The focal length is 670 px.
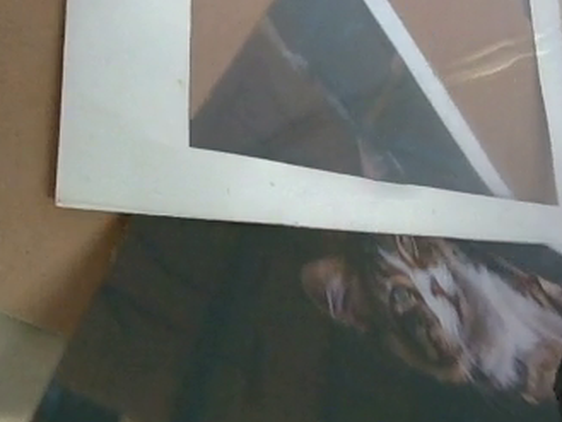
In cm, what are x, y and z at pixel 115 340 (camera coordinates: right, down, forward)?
(-5.4, 4.2, 21.9)

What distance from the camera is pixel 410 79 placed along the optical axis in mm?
354

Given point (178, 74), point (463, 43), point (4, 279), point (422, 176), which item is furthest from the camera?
point (463, 43)

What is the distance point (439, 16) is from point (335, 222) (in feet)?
0.518

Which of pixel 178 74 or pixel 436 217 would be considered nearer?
pixel 178 74

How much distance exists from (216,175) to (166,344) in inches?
2.52

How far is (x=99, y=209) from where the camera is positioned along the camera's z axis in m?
0.216

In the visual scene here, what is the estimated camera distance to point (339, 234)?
11.87 inches

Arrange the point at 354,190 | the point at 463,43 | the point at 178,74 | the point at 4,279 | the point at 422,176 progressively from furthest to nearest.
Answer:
the point at 463,43 → the point at 422,176 → the point at 354,190 → the point at 178,74 → the point at 4,279

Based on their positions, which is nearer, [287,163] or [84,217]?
[84,217]

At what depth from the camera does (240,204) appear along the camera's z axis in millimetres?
261

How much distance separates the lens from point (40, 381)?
7.98 inches

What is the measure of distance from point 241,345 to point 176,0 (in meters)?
0.132

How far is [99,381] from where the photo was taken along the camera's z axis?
0.699 ft

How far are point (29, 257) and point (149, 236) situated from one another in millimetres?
44

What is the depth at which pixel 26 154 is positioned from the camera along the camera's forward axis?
199mm

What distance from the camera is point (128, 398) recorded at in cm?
21.7

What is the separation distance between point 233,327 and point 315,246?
5.5 centimetres

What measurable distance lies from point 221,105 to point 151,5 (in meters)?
0.046

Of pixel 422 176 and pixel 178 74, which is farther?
pixel 422 176

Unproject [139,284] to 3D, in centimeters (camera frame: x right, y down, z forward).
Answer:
(-4.8, 2.5, 22.8)

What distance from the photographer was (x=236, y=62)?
0.263m

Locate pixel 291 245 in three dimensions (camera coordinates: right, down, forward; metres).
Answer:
(0.004, 0.014, 0.282)
